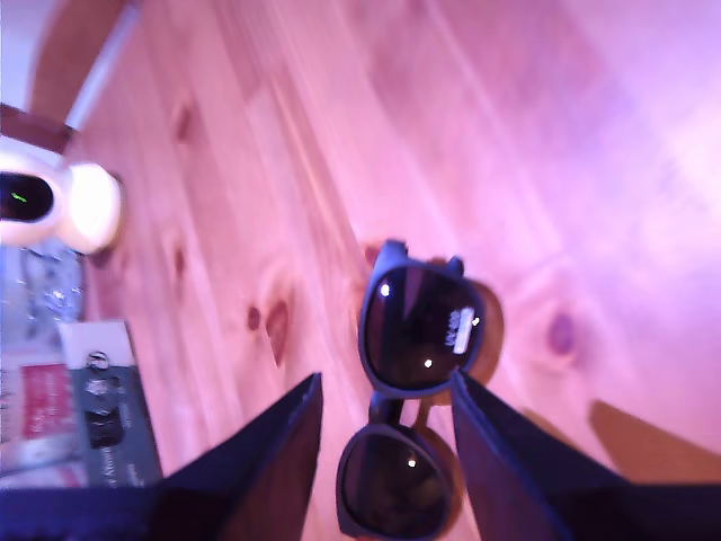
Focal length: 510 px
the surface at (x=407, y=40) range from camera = 10.1 in
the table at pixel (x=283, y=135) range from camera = 12.6 in
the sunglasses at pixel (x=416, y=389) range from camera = 8.3 in
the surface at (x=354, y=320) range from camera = 10.7 in
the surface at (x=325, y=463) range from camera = 11.1 in
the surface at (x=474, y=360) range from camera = 8.1 in
